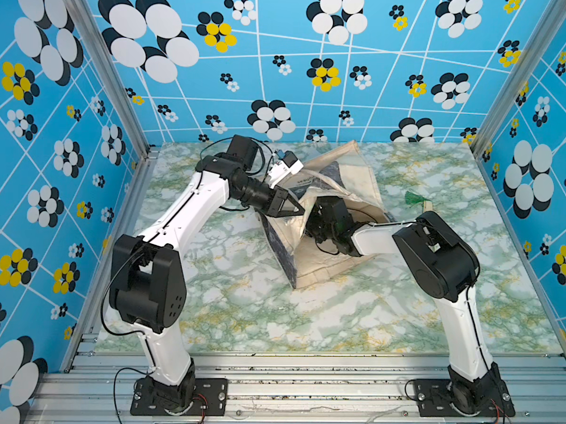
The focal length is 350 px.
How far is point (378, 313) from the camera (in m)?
0.87
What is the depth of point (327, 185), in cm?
84.0
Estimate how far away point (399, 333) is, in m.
0.84
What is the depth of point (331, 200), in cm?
84.0
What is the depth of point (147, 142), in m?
1.25
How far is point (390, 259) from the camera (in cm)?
95.9
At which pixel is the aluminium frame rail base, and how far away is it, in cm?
(274, 401), 76.3 cm
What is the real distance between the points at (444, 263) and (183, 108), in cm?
90.3
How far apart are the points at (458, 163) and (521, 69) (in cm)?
33.6
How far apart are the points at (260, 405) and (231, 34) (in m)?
0.91
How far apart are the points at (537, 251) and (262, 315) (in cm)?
77.4
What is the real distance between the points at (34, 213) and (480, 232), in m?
1.14
